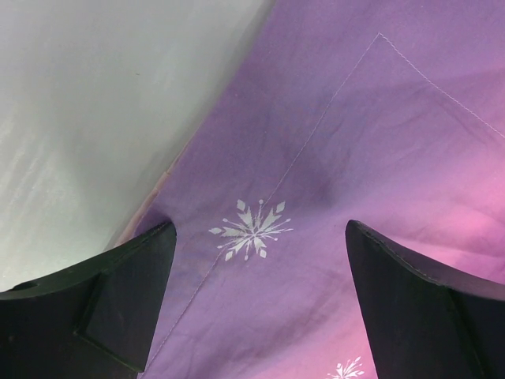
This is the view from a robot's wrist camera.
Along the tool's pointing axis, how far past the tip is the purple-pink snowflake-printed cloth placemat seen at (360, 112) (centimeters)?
4.4 centimeters more.
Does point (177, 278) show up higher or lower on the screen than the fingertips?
In the frame, point (177, 278) appears lower than the fingertips.
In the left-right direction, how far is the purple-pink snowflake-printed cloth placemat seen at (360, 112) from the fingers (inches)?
I'd say 1.9 inches right.
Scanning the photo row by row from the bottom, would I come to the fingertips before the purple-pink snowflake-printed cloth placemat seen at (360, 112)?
Yes.
